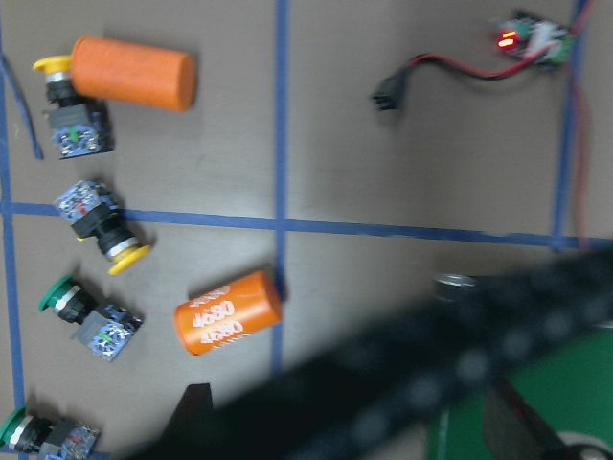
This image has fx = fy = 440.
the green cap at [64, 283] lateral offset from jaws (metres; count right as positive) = -0.222
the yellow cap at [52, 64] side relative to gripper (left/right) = left
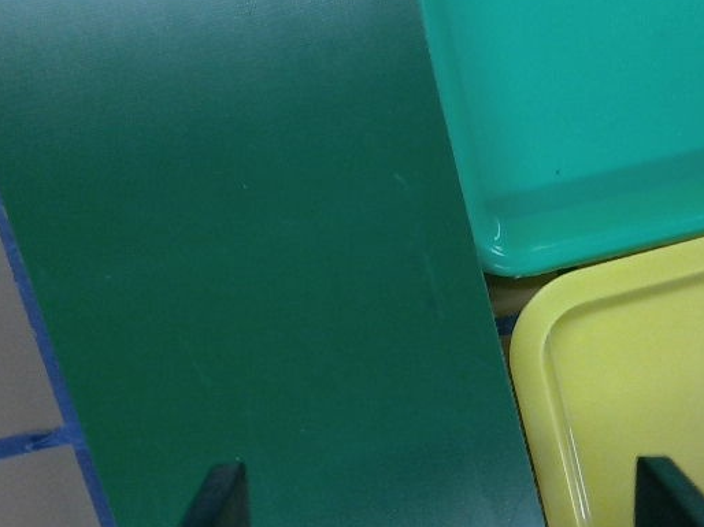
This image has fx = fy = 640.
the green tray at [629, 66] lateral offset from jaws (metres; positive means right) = 0.093
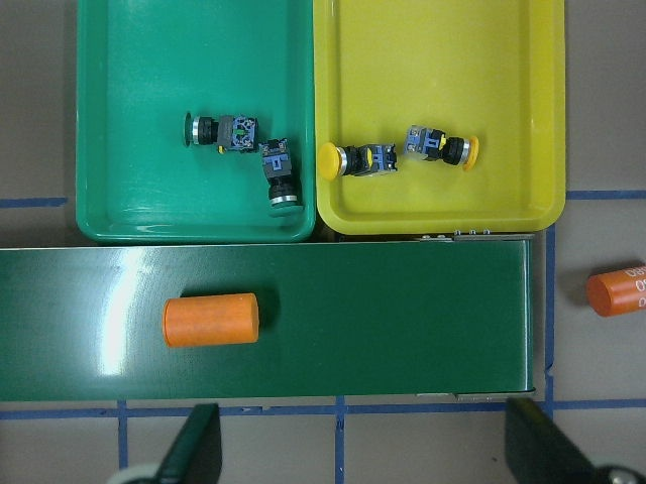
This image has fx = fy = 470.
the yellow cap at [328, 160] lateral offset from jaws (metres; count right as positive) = -0.009
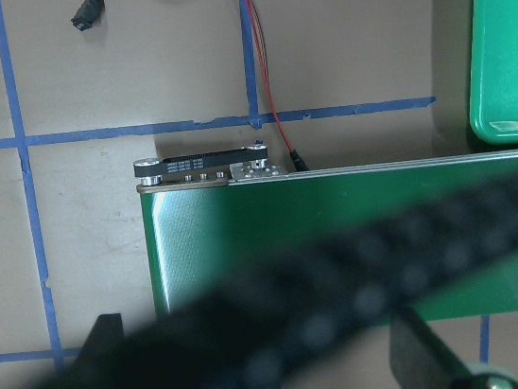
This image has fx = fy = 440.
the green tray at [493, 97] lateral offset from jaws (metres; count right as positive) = 0.263
